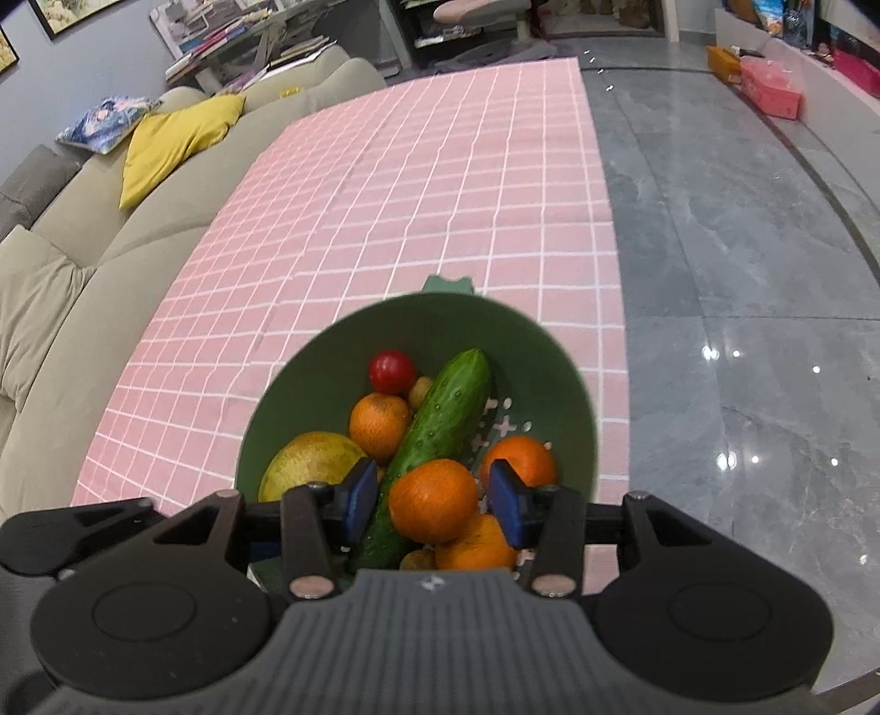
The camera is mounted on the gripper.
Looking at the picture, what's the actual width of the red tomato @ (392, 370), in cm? 3.0
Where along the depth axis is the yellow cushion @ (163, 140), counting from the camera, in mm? 973
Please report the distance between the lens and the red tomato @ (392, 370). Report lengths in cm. 25.7
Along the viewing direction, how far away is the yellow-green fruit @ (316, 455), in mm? 204
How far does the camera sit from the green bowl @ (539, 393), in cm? 22.8
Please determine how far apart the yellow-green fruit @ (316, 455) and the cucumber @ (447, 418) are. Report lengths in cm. 7.7
